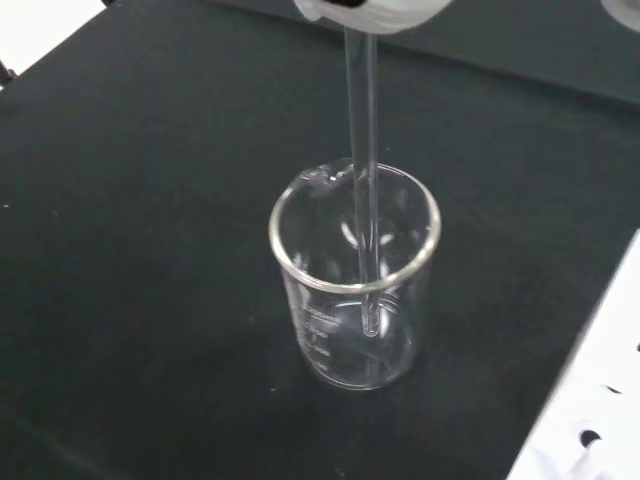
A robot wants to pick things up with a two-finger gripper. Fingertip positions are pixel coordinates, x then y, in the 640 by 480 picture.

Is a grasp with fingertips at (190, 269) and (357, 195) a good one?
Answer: No

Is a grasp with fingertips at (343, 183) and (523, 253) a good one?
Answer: No

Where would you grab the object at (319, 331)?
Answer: [[256, 267], [460, 255]]

